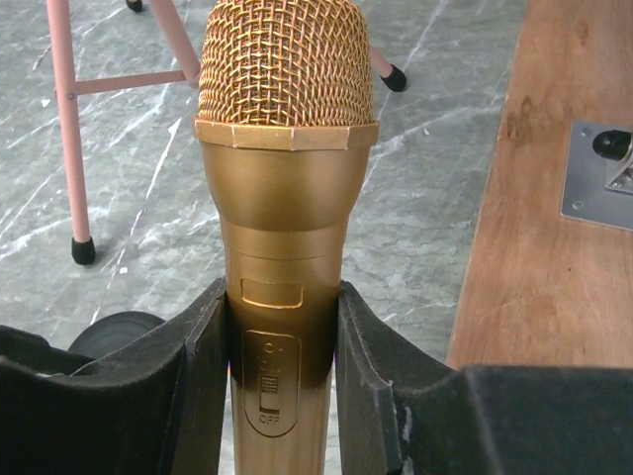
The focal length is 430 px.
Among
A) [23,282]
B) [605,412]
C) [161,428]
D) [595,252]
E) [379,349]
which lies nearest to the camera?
[605,412]

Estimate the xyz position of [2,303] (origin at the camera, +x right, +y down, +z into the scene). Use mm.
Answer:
(-295, 62, 389)

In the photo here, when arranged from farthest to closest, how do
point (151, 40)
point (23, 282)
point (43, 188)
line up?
point (151, 40) → point (43, 188) → point (23, 282)

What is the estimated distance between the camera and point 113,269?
39.1 cm

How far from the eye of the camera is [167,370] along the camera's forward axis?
0.071 metres

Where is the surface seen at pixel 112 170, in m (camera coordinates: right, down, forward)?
(-0.214, -0.070, 0.440)

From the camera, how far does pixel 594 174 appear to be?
0.363 metres

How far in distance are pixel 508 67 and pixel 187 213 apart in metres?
0.354

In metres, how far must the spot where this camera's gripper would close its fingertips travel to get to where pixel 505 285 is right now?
0.246

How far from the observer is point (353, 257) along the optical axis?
0.372 metres

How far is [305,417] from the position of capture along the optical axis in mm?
122

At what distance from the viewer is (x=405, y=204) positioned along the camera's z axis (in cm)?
38.8

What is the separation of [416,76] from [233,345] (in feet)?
1.327

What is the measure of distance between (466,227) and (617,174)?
0.386 ft

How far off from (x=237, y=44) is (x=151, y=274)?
33.3 centimetres

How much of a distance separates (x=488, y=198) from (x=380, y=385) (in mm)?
346

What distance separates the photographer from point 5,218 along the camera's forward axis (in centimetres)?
42.9

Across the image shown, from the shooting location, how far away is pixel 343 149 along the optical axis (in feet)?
0.309

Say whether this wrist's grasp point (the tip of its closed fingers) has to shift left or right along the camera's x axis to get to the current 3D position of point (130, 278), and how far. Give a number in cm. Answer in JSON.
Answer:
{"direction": "left", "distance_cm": 16.0}

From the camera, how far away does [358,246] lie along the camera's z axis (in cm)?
37.5

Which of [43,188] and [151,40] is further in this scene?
[151,40]

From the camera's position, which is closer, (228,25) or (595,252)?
(228,25)

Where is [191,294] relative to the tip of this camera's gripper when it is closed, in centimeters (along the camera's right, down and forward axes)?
(-9.9, 3.2, 22.4)

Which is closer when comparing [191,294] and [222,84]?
[222,84]

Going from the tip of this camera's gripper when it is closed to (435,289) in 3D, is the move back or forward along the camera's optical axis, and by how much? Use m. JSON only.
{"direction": "forward", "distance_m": 0.204}

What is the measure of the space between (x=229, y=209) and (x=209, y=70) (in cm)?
3.1

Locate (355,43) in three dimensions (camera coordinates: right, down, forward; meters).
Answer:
(0.009, -0.043, 0.094)
